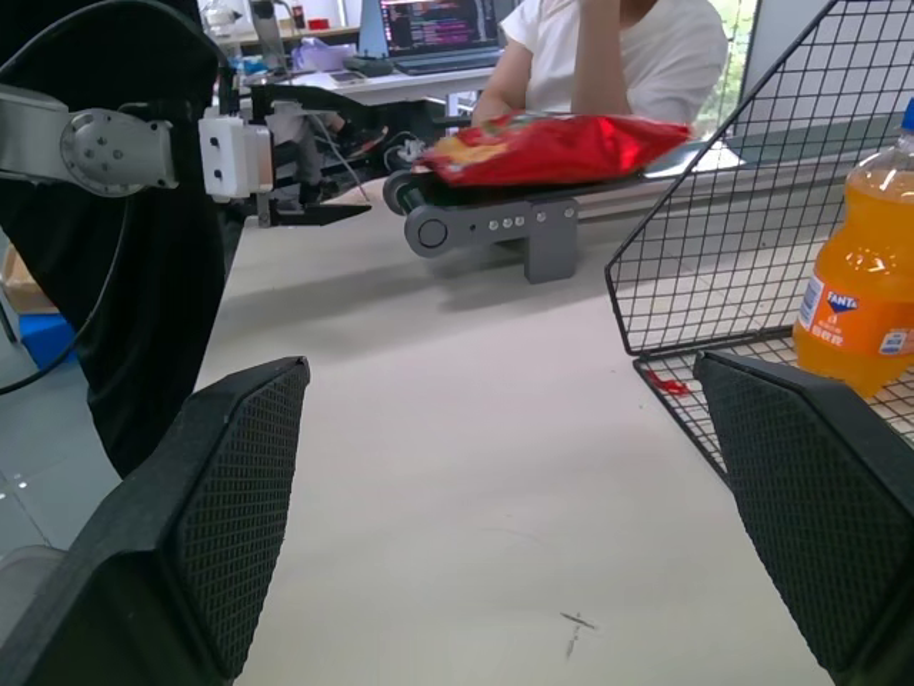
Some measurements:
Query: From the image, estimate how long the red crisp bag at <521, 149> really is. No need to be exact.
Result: ~8 inches
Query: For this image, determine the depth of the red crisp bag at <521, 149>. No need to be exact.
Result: ~17 inches
